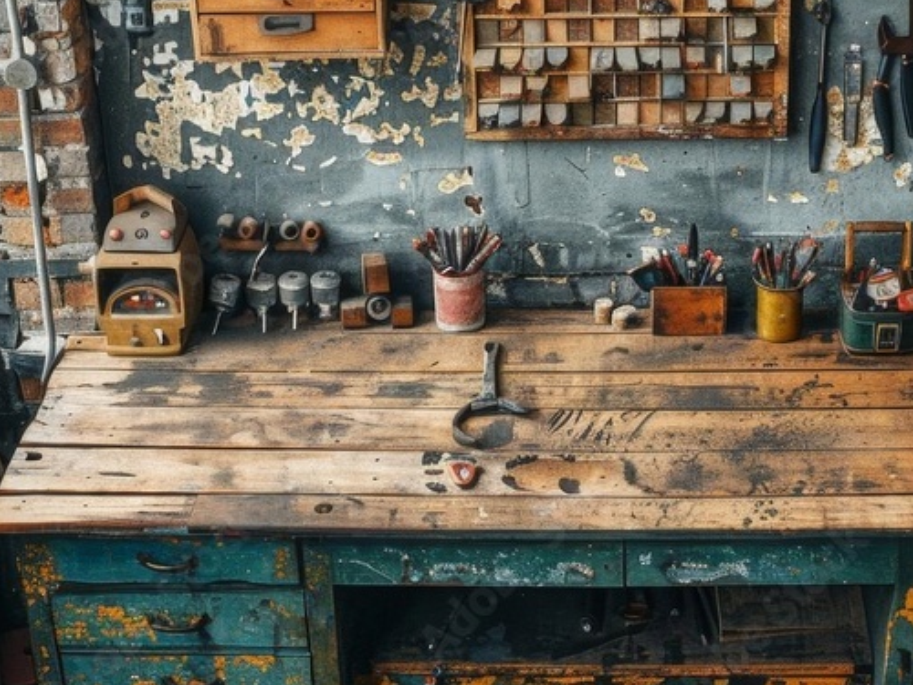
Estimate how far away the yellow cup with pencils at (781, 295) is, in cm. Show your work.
Opposite edges: (804, 236), (784, 343)
True size parallel to the image plane ≈ 25.9 cm
Size in pixels = √((804 − 784)² + (343 − 236)²) = 109 px
Focal length ≈ 1720 px
Distance = focal length × true size ÷ size in pixels = 1720 × 25.9 ÷ 109 = 408.7 cm
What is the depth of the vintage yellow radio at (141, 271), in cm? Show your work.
Opposite edges: (142, 186), (154, 357)
True size parallel to the image plane ≈ 39.6 cm
Size in pixels = √((154 − 142)² + (357 − 186)²) = 171 px
Distance = focal length × true size ÷ size in pixels = 1720 × 39.6 ÷ 171 = 398.3 cm
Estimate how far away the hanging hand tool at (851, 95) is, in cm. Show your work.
Opposite edges: (854, 43), (851, 147)
True size parallel to the image plane ≈ 24.5 cm
Size in pixels = √((854 − 851)² + (147 − 43)²) = 104 px
Distance = focal length × true size ÷ size in pixels = 1720 × 24.5 ÷ 104 = 405.2 cm
